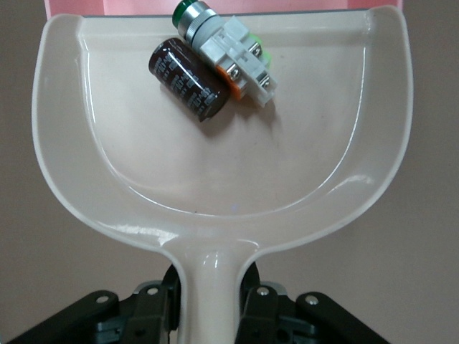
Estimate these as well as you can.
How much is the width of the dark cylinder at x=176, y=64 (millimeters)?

Approximately 30 mm.

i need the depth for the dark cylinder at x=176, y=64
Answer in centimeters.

Approximately 19 cm.

